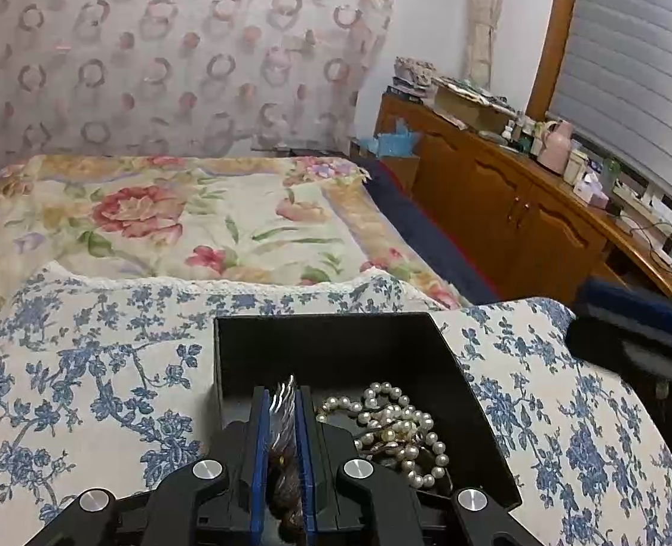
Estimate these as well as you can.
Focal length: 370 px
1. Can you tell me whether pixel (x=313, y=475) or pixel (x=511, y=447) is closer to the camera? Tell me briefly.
Pixel (x=313, y=475) sits closer.
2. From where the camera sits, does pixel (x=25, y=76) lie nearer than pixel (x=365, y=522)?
no
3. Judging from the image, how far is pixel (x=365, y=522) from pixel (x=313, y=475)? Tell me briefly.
I'd say 1.7 cm.
